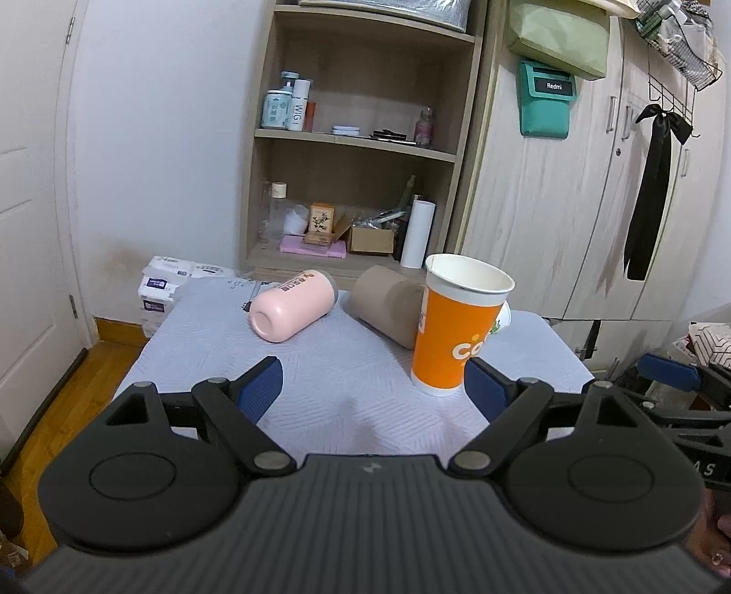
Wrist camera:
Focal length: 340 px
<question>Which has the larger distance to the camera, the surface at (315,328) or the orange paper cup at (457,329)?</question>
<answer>The more distant is the surface at (315,328).</answer>
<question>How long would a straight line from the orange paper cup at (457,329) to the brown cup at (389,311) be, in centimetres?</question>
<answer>Close to 11.7 cm.</answer>
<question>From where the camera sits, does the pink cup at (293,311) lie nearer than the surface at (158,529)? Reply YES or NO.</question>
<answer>NO.</answer>
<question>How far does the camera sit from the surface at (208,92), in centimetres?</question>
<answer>89.8 cm or so.</answer>
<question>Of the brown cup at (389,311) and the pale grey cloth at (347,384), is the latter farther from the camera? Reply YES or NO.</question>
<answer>NO.</answer>
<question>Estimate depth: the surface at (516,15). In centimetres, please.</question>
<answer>About 48.2 cm.</answer>
